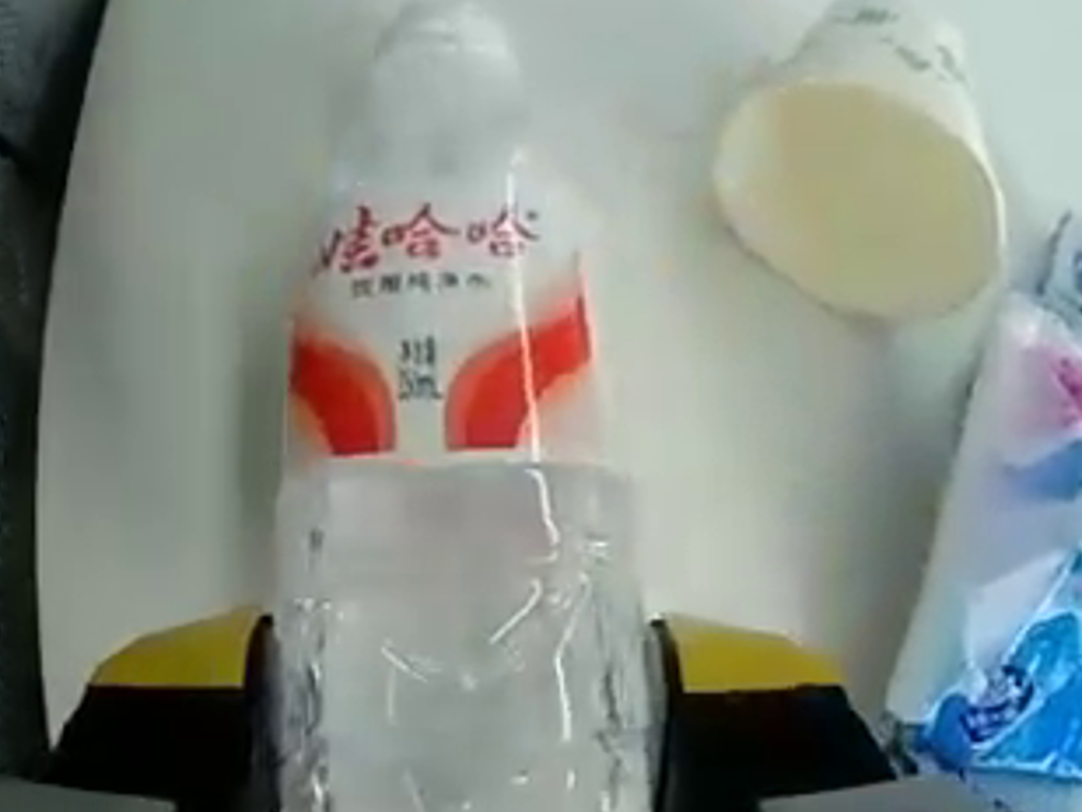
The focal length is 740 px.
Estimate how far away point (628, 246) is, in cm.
18.3
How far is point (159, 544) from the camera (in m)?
0.131
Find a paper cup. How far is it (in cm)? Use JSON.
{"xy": [856, 180], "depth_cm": 15.3}
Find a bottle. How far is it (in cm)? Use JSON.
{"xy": [460, 607], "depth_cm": 8.8}
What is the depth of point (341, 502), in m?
0.095
